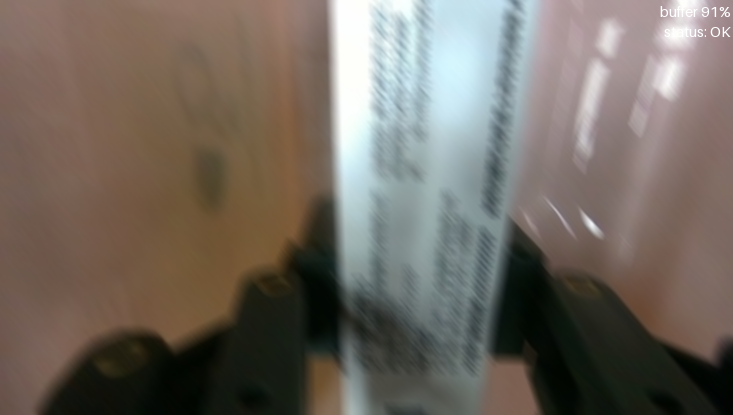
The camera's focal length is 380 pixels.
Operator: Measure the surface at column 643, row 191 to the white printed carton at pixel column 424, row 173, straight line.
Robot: 13.1 cm
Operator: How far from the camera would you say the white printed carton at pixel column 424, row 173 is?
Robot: 6.6 cm
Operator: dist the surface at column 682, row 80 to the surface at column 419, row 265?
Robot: 13.0 cm
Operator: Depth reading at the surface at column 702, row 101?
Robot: 13.4 cm
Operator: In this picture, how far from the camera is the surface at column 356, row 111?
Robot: 6.3 cm
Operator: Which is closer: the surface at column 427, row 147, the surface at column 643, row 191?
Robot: The surface at column 427, row 147
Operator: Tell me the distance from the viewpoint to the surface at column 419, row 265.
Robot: 7.3 cm
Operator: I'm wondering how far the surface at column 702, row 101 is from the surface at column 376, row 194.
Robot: 14.0 cm
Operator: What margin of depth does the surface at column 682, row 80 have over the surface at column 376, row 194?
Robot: 6.4 cm
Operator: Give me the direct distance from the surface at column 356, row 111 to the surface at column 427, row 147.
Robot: 1.4 cm
